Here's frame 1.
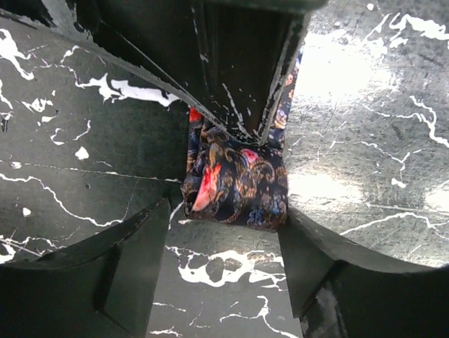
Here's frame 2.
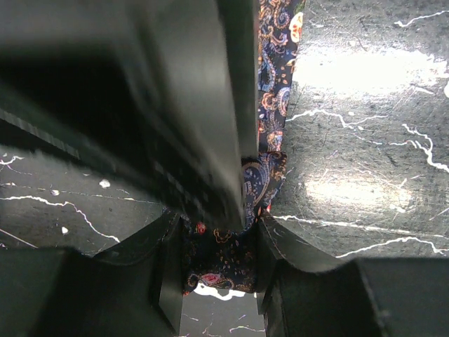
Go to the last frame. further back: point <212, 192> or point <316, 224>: Point <316, 224>
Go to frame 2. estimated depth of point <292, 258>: 2.9 inches
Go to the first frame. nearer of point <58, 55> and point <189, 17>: Point <189, 17>
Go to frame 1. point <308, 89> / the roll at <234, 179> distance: 2.4 inches
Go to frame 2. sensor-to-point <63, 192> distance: 6.7 inches
